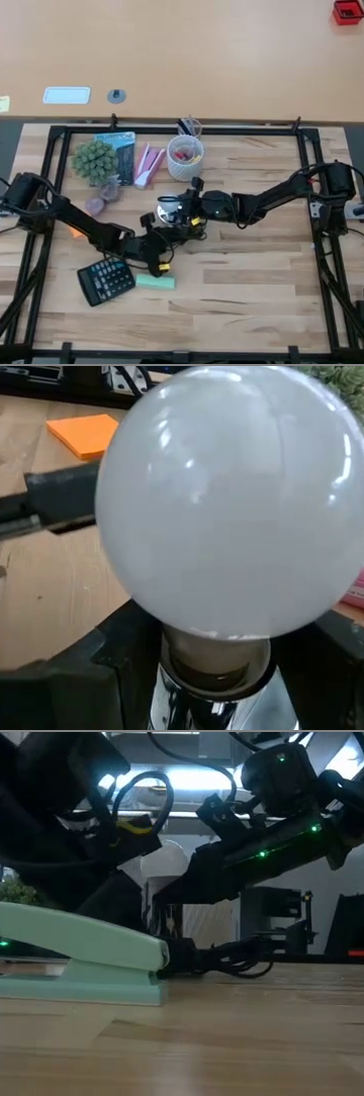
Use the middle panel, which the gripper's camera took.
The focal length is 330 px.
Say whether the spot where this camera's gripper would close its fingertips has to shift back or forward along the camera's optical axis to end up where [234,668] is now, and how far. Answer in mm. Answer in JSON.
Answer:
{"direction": "back", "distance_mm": 23}

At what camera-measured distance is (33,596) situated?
198 millimetres

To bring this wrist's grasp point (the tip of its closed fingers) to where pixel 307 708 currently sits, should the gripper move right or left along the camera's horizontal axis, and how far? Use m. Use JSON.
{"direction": "right", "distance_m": 0.020}

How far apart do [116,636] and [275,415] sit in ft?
0.175

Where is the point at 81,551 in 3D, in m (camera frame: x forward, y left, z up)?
(0.232, 0.071, -0.002)

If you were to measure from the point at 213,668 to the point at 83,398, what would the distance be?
41.7 centimetres

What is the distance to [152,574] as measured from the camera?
0.063m

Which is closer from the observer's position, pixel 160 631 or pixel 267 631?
pixel 267 631

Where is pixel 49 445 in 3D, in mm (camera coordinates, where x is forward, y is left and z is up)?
(325, 131, 102)

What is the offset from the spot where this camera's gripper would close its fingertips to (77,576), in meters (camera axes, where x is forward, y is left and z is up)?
(0.106, 0.079, -0.001)

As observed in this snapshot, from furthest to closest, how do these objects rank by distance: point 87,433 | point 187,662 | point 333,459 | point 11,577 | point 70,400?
point 70,400
point 87,433
point 11,577
point 187,662
point 333,459

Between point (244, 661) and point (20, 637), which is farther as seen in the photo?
point (20, 637)

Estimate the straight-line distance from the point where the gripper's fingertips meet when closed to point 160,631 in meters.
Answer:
0.023

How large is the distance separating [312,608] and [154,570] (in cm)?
3.2

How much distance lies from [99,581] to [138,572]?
0.525ft

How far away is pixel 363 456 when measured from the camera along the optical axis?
0.198ft

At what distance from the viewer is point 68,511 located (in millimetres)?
126

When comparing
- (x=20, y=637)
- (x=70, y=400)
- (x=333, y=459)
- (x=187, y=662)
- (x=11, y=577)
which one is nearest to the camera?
(x=333, y=459)

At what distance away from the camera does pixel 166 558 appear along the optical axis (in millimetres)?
61

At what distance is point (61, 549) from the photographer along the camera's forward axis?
229mm

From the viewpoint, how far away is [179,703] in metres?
0.092

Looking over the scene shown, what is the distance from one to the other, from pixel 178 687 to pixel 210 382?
0.075m

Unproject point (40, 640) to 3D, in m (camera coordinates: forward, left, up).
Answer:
(0.179, 0.077, -0.050)

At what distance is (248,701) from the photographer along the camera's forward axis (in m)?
0.090

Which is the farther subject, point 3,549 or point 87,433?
point 87,433

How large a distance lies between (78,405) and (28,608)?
0.306m

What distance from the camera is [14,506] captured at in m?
0.127
